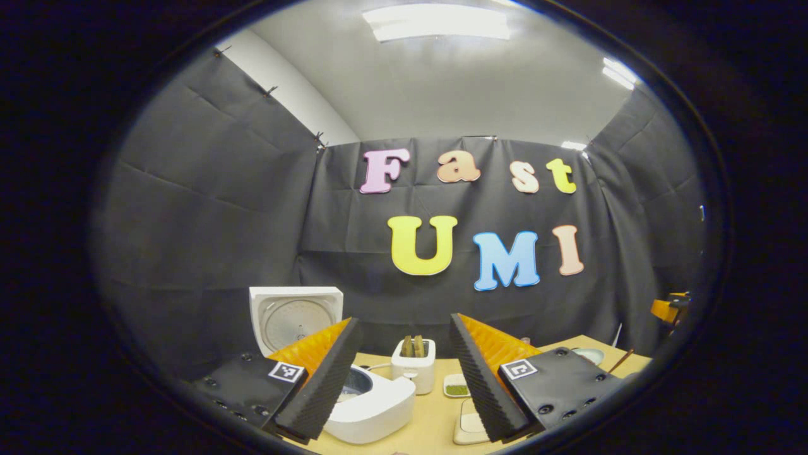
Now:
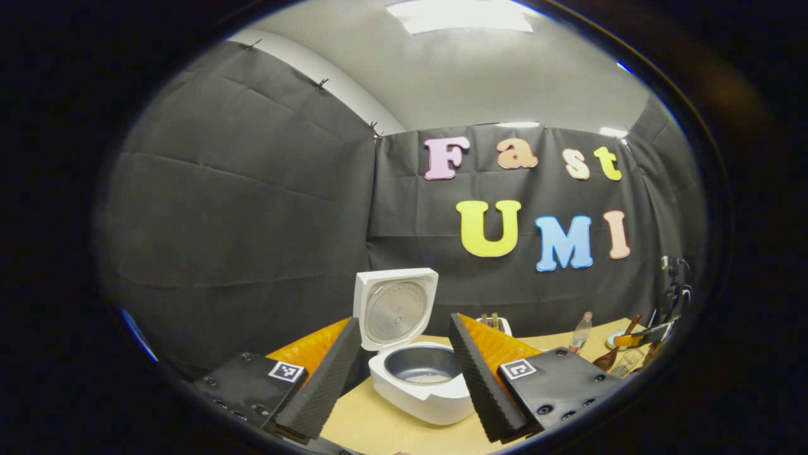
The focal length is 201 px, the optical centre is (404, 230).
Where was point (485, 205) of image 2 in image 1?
[418, 220]
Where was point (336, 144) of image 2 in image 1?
[274, 154]
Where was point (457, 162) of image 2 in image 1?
[394, 175]
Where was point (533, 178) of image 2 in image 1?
[474, 192]
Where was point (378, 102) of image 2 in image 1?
[336, 112]
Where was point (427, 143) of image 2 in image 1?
[366, 155]
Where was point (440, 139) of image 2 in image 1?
[381, 151]
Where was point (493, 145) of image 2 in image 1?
[435, 158]
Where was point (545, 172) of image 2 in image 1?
[488, 185]
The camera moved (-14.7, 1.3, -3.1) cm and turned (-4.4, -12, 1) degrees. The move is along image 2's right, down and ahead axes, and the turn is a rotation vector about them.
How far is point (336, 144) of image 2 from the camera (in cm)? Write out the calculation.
In image 1: (274, 154)
Lens distortion: too large to triangulate
Depth ≈ 97.2 cm
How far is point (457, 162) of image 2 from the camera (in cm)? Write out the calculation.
In image 1: (394, 175)
Lens distortion: too large to triangulate
Depth ≈ 111.3 cm
